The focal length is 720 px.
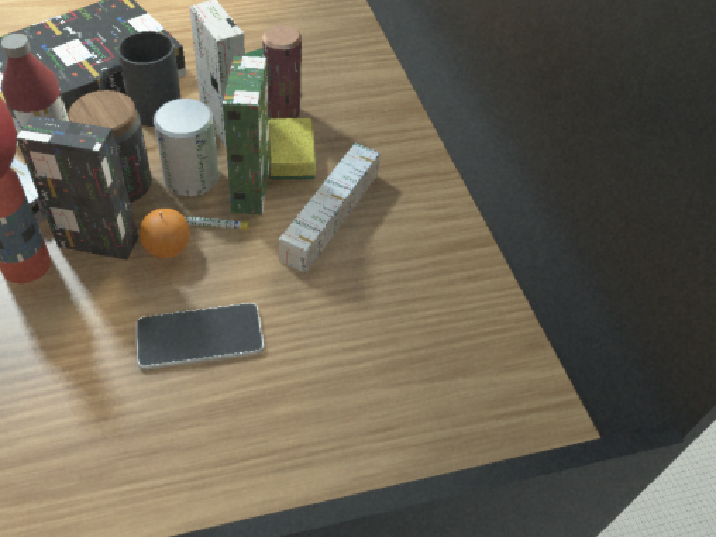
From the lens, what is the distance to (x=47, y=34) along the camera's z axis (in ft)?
3.45

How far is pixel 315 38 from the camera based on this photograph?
117.9 cm

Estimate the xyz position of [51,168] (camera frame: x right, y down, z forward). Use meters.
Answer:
(-0.335, -0.109, 0.758)

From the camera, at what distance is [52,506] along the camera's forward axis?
2.227ft

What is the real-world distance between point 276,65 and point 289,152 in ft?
0.39

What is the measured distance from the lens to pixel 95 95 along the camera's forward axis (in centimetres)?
86.0

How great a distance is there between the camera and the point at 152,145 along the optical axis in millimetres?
996

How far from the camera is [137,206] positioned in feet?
3.03

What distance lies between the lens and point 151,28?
1.08 metres

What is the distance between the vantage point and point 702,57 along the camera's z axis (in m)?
0.62

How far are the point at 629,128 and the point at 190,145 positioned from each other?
490mm

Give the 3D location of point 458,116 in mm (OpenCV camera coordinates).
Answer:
(152, -234, 1121)
